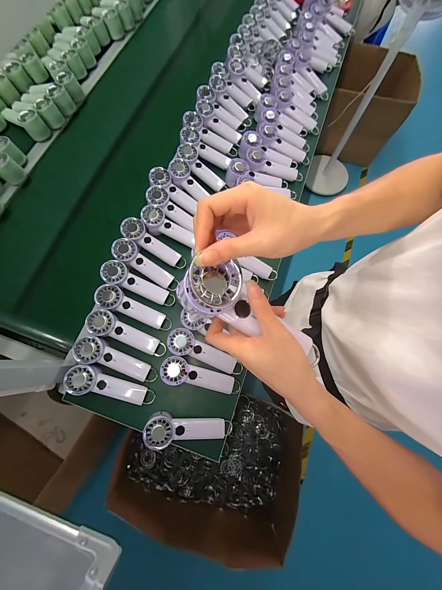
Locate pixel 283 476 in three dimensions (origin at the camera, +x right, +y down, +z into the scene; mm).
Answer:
(266, 763, 983)

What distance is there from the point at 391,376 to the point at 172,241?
0.584 meters

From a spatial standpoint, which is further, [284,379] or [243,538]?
[243,538]

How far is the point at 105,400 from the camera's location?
53.9 centimetres

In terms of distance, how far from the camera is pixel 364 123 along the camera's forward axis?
144.0 centimetres

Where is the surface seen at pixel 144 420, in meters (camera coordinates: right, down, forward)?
(-0.179, 0.292, 0.545)

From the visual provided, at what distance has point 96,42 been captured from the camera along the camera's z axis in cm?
88.6

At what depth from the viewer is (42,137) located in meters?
0.776

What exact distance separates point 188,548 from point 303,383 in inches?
32.48

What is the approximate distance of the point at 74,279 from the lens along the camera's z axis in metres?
0.715

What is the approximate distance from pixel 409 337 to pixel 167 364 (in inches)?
17.68

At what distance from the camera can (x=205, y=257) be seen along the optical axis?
0.689ft

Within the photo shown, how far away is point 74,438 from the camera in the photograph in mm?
1273

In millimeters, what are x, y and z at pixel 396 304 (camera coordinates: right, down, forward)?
(192, 11, 253)

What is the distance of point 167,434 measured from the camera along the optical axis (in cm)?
49.8

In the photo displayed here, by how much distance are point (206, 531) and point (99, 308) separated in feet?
2.668

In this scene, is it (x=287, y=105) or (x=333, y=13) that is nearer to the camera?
(x=287, y=105)

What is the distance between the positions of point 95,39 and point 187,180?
0.744m

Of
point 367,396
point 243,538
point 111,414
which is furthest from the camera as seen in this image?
point 243,538

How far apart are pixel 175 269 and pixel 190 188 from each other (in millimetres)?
257

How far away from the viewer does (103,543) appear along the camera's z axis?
0.810ft

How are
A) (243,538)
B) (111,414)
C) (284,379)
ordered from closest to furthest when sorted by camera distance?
(284,379), (111,414), (243,538)

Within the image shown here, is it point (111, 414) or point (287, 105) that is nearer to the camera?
point (111, 414)
